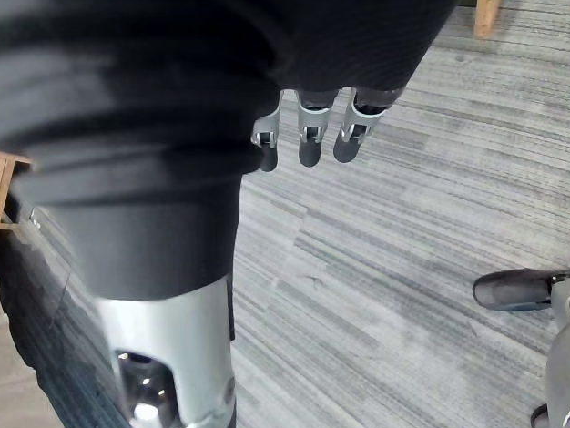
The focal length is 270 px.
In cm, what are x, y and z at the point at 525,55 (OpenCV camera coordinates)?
(43.2, -28.5, 51.0)

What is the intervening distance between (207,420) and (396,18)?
10.2 centimetres

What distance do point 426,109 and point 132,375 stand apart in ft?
2.167

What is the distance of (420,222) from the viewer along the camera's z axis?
57.1cm

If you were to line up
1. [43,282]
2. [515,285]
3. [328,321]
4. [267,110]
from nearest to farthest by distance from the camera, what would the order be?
[267,110]
[515,285]
[328,321]
[43,282]

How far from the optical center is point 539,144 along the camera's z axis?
0.489 m

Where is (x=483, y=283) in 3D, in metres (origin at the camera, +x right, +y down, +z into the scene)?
(0.353, 0.124, 0.494)

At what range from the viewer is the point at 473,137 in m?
0.536

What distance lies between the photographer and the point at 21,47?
0.037 meters

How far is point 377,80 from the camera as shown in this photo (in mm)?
88

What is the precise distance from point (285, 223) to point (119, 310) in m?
0.671

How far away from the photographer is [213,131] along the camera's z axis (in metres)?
0.051

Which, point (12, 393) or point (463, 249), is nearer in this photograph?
point (463, 249)

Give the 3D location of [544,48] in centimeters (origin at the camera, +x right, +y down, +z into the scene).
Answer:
(45.6, -29.1, 49.7)

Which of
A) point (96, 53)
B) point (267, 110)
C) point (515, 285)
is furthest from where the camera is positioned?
point (515, 285)

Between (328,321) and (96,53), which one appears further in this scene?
(328,321)

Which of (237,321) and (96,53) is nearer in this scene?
(96,53)

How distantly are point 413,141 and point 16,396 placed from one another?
4.105ft

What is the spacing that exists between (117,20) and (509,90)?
26.44 inches

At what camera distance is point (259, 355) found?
0.716 m

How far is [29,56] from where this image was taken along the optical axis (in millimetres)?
38

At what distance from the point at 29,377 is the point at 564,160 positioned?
4.693 feet

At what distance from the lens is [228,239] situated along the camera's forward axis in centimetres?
6.3
